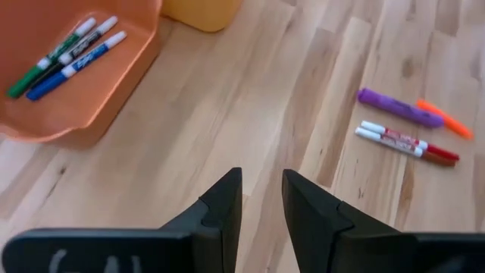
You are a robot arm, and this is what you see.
To widen the gap between the blue marker at (x=73, y=68) and the orange marker at (x=457, y=127) by nudging only the orange marker at (x=457, y=127), which side of the orange marker at (x=457, y=127) do you touch, left or right, in the camera's view?
=> Left.
To get the blue marker at (x=73, y=68) closer to the gripper, should someone slide it right or left in the camera image?
=> Right.
